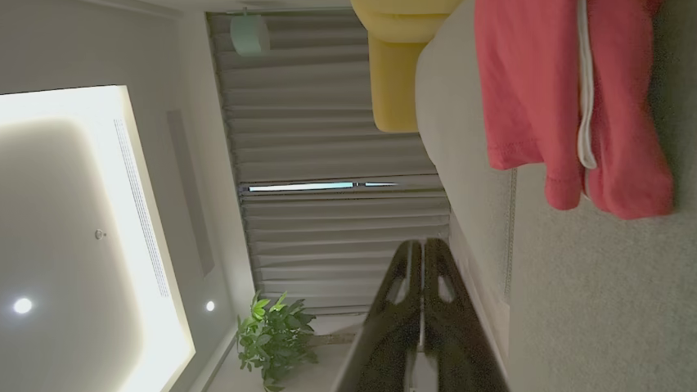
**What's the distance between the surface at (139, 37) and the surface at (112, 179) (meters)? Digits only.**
1.05

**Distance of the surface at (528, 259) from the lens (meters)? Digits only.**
0.33

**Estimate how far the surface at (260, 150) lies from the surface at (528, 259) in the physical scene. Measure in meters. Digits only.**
3.75

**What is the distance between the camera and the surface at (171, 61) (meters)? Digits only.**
3.59

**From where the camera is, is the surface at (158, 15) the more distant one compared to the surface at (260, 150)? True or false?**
false

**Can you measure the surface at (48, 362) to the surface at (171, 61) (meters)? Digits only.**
2.33

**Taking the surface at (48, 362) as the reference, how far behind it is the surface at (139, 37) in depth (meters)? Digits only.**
0.71

